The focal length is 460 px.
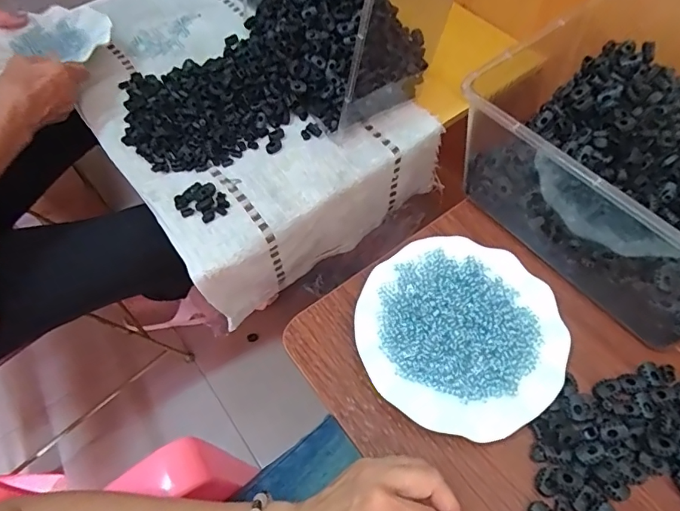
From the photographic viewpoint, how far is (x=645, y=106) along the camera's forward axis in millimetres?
481

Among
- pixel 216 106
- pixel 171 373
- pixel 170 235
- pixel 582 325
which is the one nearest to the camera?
pixel 582 325

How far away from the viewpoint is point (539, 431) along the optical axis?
38.9 centimetres

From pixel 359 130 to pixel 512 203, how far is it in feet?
0.770

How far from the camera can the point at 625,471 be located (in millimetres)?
367

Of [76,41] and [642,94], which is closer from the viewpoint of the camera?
[642,94]

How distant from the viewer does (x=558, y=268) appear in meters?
0.461

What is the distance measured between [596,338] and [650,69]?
0.303m

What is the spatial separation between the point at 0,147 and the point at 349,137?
41.1 cm

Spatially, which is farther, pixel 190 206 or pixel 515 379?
pixel 190 206

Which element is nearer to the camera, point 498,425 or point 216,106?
point 498,425

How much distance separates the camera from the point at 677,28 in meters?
0.508

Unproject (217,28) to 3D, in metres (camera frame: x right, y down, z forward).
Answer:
(-0.188, -0.347, 0.704)

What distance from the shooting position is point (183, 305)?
37.58 inches

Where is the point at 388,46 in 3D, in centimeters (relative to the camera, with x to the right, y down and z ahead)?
(6.3, -27.2, 60.3)

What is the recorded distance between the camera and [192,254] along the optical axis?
526 mm

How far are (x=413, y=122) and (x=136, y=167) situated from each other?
0.366 meters

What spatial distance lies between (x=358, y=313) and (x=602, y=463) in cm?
22.6

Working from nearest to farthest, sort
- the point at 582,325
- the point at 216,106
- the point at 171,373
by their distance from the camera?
1. the point at 582,325
2. the point at 216,106
3. the point at 171,373

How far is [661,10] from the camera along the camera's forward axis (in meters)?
0.502

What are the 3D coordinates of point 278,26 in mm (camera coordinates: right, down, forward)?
(-84, -314, 632)

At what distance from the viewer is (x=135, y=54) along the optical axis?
0.711 metres

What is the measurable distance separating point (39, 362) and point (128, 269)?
477mm
